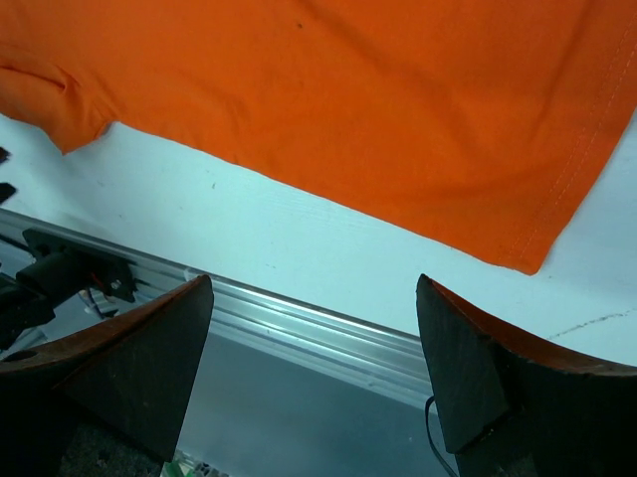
Robot self-check: advance 6.5 cm in gripper direction; still short of the t-shirt at pixel (348, 99)? Return a boolean.
true
Check whether the t-shirt at pixel (348, 99) lies right of the TCP. Return a boolean.
true
